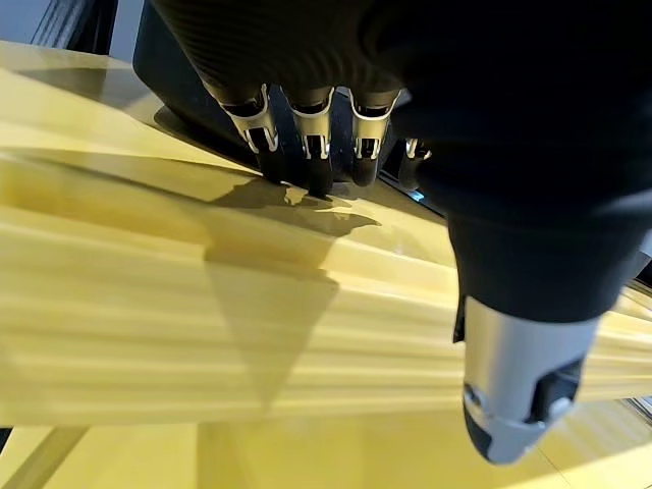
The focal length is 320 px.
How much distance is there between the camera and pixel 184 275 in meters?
0.070

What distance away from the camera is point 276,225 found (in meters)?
0.091

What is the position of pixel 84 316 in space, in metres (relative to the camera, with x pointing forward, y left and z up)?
(0.068, 0.053, -0.011)

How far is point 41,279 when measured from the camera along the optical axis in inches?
2.45

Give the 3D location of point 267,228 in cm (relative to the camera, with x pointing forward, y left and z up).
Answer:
(8.7, 1.8, 0.9)

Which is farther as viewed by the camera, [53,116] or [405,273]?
[53,116]

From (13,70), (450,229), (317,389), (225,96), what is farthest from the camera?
(13,70)

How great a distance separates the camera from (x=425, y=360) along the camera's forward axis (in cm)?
10.3

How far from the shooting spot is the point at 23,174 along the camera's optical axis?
2.63 inches

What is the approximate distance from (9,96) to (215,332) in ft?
0.489

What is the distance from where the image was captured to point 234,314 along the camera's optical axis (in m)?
0.077

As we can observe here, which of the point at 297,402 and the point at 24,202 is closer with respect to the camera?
the point at 24,202

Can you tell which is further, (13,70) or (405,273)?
(13,70)

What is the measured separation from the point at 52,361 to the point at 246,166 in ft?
0.459

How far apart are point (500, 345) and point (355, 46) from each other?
0.224 feet

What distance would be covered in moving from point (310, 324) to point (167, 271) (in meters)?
0.037

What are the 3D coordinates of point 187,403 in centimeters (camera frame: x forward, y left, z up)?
(8.4, 3.8, -3.7)

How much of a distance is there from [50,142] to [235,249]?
78mm

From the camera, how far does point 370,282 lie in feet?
0.290

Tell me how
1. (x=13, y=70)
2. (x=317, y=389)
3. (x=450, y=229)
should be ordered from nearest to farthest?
(x=450, y=229) → (x=317, y=389) → (x=13, y=70)

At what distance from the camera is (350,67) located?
74 mm

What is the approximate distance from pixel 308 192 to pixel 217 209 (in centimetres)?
10.1

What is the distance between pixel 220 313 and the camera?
0.076 metres
